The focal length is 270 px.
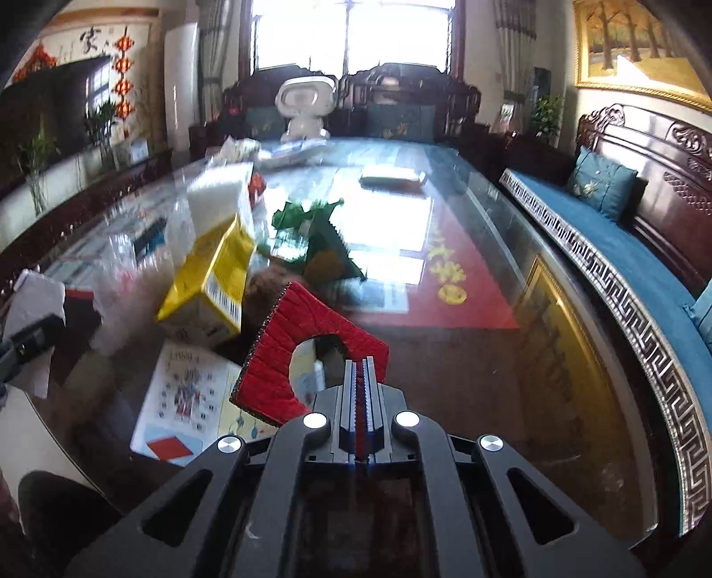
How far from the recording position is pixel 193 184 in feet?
0.666

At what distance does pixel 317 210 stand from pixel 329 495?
258 mm

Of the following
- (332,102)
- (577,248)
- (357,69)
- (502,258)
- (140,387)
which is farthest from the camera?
(357,69)

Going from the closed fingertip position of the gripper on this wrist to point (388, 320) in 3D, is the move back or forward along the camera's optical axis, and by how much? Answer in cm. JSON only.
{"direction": "forward", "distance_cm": 7.0}

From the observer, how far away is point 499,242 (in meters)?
0.313

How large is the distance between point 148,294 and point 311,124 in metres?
1.072

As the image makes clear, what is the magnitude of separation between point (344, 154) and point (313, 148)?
6.03 inches

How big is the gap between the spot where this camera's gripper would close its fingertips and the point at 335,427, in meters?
0.050

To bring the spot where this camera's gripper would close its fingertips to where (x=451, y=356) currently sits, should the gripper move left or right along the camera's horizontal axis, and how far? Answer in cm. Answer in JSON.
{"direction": "right", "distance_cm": 6.4}

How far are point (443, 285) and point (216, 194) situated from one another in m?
0.217

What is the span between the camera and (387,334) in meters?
0.188

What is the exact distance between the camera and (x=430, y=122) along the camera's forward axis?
5.486 feet

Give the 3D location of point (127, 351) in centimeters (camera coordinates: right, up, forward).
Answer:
(-18.1, -4.3, 15.8)

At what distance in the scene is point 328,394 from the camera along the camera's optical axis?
3.87 inches

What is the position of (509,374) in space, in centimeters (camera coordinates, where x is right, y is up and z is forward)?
(10.5, -5.1, 15.9)

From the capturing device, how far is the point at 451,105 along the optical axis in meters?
1.605

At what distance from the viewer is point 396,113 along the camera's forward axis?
1.686m

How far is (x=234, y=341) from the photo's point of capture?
6.88 inches

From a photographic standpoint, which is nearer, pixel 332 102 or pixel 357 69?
pixel 332 102

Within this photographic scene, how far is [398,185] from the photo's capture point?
1.543ft

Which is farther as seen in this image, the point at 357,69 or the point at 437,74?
the point at 357,69

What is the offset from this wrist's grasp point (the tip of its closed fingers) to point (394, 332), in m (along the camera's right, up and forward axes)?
(0.026, 0.012, 0.060)

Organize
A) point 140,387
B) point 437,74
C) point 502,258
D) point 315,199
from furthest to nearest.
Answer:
point 437,74 > point 315,199 > point 502,258 > point 140,387

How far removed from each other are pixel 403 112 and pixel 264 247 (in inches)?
79.32

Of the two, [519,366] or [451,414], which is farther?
[519,366]

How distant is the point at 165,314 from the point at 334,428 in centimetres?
12.2

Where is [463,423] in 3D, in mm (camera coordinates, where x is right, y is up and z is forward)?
(61, -71, 134)
